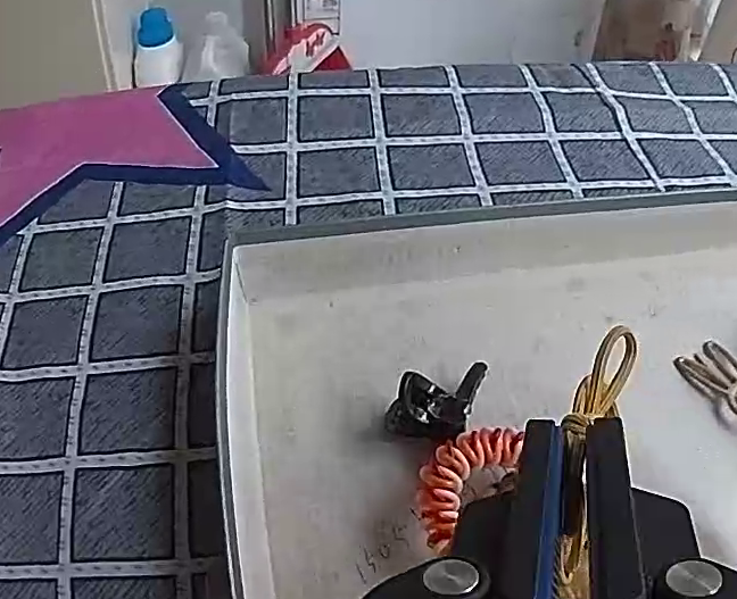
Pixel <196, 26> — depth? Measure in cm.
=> 109.2 cm.
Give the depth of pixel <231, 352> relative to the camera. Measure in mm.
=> 226 mm.
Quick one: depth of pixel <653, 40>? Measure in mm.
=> 1289 mm.
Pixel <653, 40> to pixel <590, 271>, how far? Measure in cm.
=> 124.3 cm.
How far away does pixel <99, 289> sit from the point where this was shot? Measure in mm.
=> 279 mm.
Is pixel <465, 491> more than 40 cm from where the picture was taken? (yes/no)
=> No.
